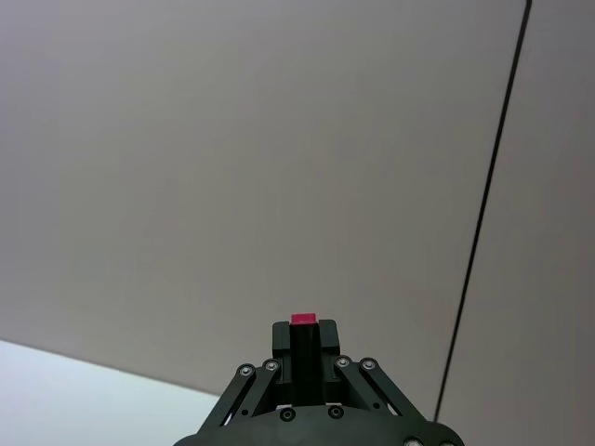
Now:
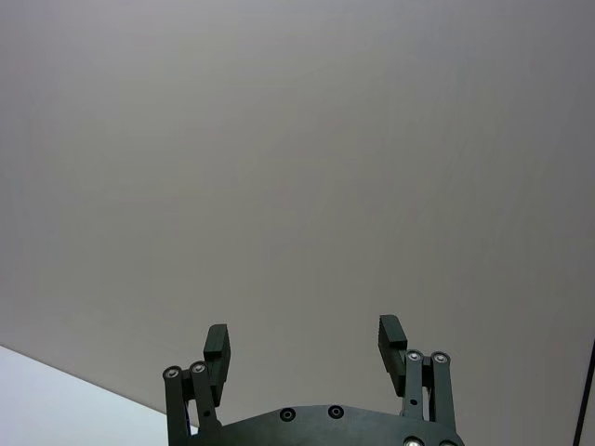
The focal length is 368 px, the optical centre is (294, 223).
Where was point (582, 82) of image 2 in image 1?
[460, 37]
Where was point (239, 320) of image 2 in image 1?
[163, 278]
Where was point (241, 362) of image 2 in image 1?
[171, 316]
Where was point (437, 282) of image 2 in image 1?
[338, 234]
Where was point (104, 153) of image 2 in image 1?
out of view
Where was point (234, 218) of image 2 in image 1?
[143, 183]
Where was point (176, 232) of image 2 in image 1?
[86, 200]
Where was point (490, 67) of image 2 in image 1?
[377, 19]
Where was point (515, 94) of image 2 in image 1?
[401, 48]
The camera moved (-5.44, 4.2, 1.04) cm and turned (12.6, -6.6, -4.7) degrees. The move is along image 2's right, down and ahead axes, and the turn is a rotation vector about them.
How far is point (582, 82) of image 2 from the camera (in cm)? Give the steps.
Same point in image 1: (460, 37)
Lens distortion: small
With the camera's turn undone = (460, 37) rotated by (-12.6, 6.6, 4.7) degrees = (510, 137)
Disparity in x = 510 - 582 = -72 px
Pixels from centre = 510 - 294 = 216 px
Depth = (focal length · move right - pixels from centre · move ahead) / disparity = (368 · (-5.44) - 216 · 1.04) / (-72) = (-2001.92 - 224.64) / (-72) = -2226.56 / (-72) = 30.9 cm
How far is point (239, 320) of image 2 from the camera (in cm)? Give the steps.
Same point in image 1: (163, 278)
Lens distortion: small
With the camera's turn undone = (163, 278) rotated by (-12.6, 6.6, 4.7) degrees = (196, 352)
Disparity in x = 196 - 239 = -43 px
Pixels from centre = 196 - 294 = -98 px
Depth = (focal length · move right - pixels from centre · move ahead) / disparity = (368 · (-5.44) - (-98) · 1.04) / (-43) = (-2001.92 - (-101.92)) / (-43) = -1900 / (-43) = 44.2 cm
